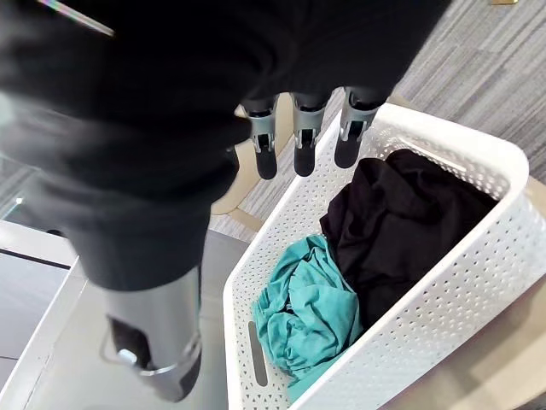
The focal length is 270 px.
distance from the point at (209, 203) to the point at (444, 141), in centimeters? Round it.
Approximately 28 cm
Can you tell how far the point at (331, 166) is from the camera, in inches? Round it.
Approximately 18 in
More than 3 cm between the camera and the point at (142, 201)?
Yes
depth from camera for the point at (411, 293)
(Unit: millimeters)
Approximately 232 mm
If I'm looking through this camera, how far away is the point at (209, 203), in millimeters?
Approximately 68 mm
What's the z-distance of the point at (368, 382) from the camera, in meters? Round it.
Approximately 0.30 m
